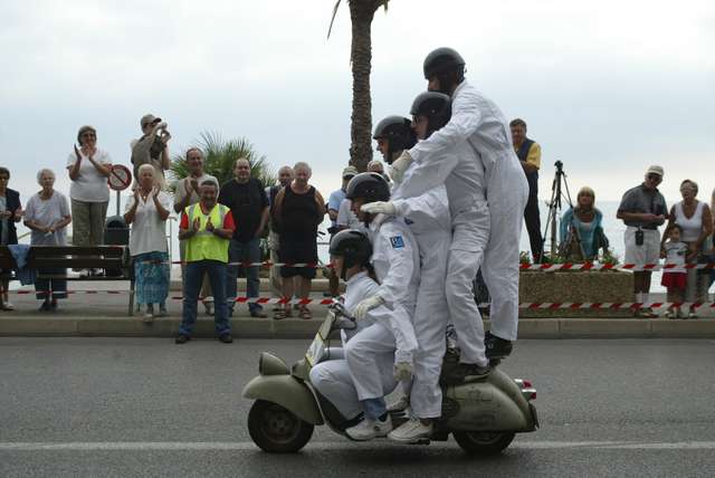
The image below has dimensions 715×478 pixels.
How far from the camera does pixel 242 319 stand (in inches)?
502

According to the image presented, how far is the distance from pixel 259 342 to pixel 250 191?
1.90 metres

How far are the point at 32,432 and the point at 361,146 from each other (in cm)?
1457

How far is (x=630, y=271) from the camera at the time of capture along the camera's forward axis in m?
13.4

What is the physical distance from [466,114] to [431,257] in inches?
31.9

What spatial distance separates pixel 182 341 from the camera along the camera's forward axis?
11820 mm

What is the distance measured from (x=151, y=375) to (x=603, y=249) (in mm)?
6788

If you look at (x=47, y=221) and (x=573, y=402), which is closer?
(x=573, y=402)

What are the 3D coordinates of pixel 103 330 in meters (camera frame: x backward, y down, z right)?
(-12.52, 0.99, -2.76)

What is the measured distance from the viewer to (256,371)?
9742mm

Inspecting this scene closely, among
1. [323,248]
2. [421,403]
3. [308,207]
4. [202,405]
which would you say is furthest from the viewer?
[323,248]

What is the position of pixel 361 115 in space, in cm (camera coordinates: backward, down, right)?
(-2134, -228, 7)

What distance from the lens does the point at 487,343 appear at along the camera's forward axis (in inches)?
252

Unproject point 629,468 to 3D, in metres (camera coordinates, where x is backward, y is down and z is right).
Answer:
(-6.08, 1.21, 1.43)

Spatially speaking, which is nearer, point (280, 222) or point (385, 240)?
point (385, 240)

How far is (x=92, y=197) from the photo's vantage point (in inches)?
555

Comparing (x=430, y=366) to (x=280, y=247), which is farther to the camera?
(x=280, y=247)

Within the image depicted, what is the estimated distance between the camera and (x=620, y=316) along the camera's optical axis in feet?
43.9

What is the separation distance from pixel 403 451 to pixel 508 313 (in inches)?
39.3

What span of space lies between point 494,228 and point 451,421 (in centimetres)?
108

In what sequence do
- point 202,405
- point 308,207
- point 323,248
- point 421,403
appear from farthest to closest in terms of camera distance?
point 323,248 > point 308,207 > point 202,405 > point 421,403

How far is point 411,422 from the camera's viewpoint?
6.13 metres

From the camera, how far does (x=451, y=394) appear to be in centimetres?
618
